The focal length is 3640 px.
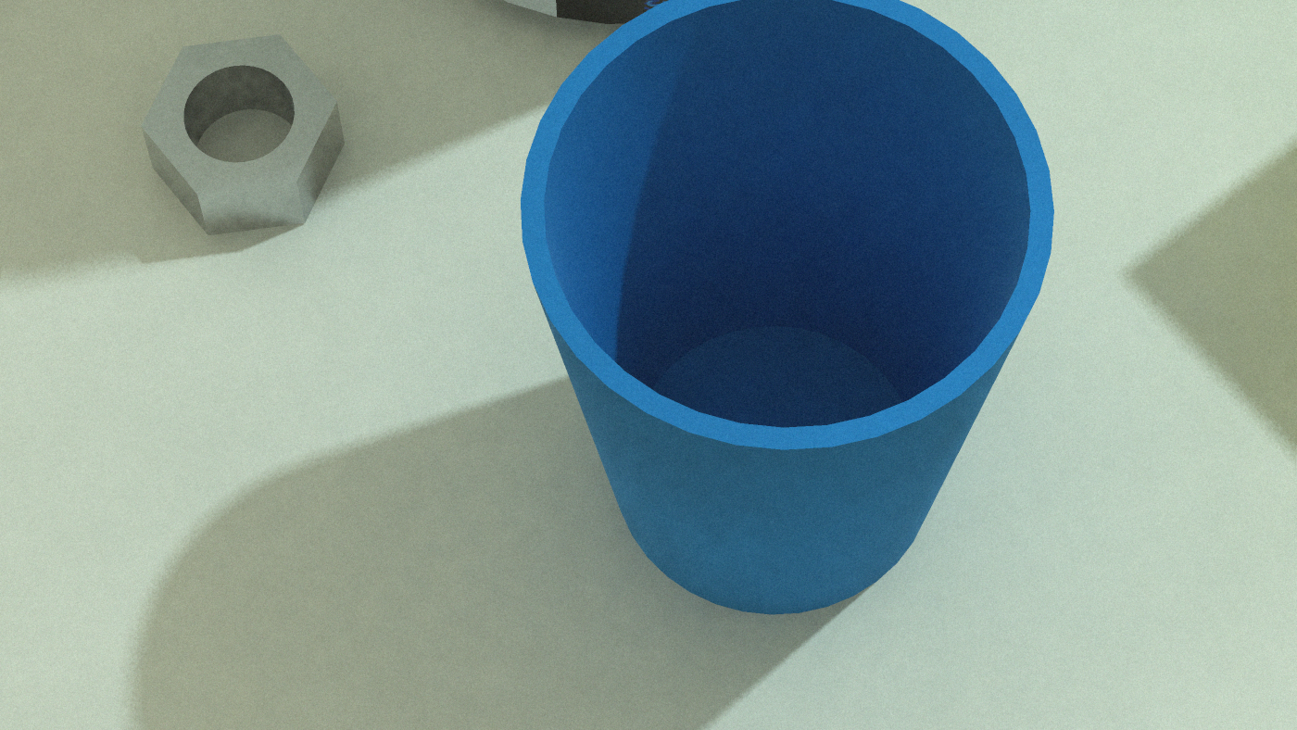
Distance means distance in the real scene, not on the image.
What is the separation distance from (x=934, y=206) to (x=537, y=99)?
89 mm

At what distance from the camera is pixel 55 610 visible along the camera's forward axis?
0.53 m

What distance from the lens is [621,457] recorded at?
0.48 metres

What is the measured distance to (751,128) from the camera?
499mm

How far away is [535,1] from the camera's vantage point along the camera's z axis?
56.0 cm

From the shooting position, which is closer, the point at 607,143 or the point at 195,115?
the point at 607,143

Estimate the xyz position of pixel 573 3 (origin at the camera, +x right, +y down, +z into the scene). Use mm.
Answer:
(-11, -55, 557)

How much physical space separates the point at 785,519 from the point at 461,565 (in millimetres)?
70

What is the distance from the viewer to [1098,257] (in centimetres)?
55.0

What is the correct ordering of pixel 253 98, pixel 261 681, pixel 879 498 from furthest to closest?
pixel 253 98 → pixel 261 681 → pixel 879 498

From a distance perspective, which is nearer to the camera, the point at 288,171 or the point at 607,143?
the point at 607,143

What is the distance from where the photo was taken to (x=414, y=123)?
0.56 meters

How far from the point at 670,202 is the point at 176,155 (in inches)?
3.27

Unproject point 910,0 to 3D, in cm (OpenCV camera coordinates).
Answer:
(4.1, -5.7, 57.0)

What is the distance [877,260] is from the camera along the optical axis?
518mm

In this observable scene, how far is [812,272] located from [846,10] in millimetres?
62

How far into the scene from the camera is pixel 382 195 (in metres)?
0.56
